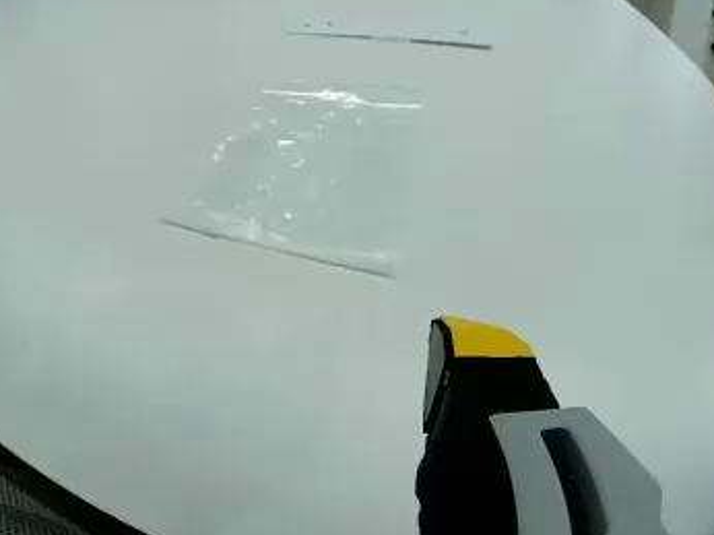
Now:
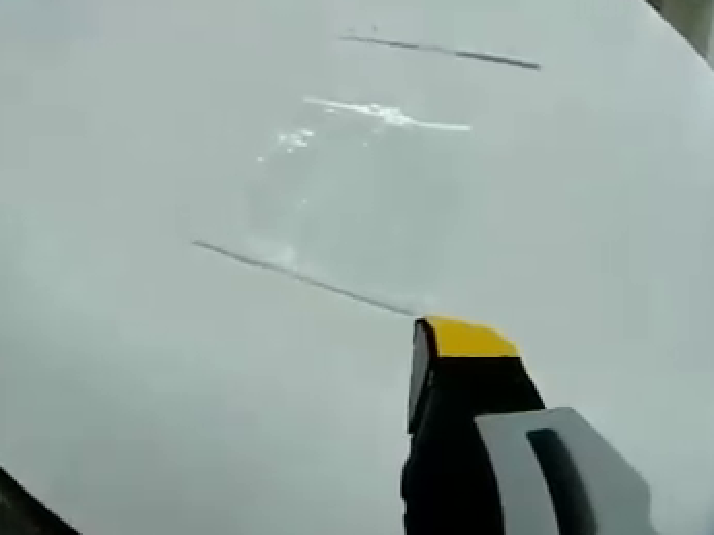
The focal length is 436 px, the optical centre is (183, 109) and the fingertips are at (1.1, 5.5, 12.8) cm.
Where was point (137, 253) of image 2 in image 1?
[111, 236]
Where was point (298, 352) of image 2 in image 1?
[270, 314]
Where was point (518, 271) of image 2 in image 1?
[481, 234]
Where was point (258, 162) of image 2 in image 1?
[220, 149]
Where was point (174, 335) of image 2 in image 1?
[151, 307]
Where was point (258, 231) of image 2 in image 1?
[224, 209]
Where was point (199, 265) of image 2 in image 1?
[170, 245]
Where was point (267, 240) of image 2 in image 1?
[233, 217]
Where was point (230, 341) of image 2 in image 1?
[204, 309]
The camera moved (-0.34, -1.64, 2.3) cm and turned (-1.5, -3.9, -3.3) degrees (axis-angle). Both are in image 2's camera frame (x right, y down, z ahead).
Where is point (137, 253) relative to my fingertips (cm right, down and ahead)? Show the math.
In image 1: (111, 236)
Lens distortion: small
Without the rotation = (111, 236) rotated by (1.5, 3.9, 3.3) degrees = (135, 219)
Disparity in y = 219 - 253 = -34 px
Pixels from centre = 219 - 109 = 110 px
Depth = (focal length × move down - pixels from centre × move ahead) / disparity = (436 × (-1.64) - 110 × 2.3) / (-34) = (-715.04 - 253) / (-34) = -968.04 / (-34) = 28.5 cm
Right of the camera ≈ -3.2 cm
Down from the camera ≈ 9.8 cm
From the fingertips = (right, down, depth) - fingertips = (-3.2, 9.8, 28.5) - (1.1, 5.5, 12.8) = (-4.3, 4.3, 15.7) cm
Between the fingers? no
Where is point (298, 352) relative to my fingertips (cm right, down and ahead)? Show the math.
In image 1: (270, 314)
Lens distortion: too large to triangulate
Estimated depth ≈ 20.5 cm
Right of the camera ≈ 6.2 cm
Down from the camera ≈ 13.2 cm
From the fingertips = (right, down, depth) - fingertips = (6.2, 13.2, 20.5) - (1.1, 5.5, 12.8) = (5.1, 7.7, 7.7) cm
Between the fingers? no
